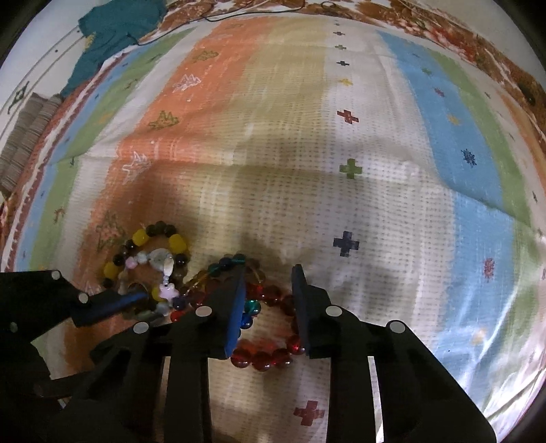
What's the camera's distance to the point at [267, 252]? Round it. About 13 cm.
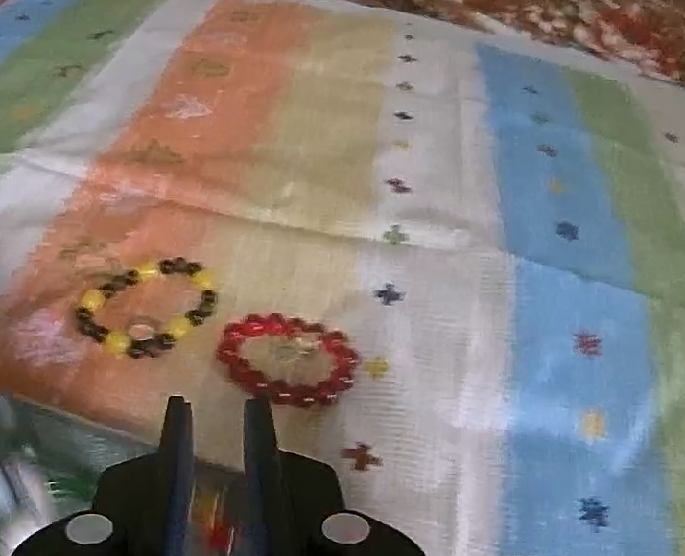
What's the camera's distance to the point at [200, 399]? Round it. About 31 cm.
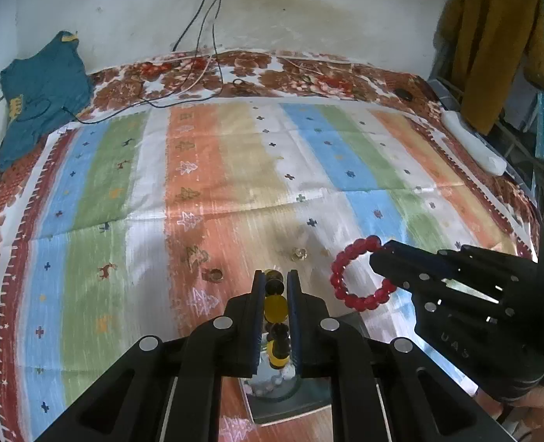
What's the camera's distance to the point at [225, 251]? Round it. About 34 cm.
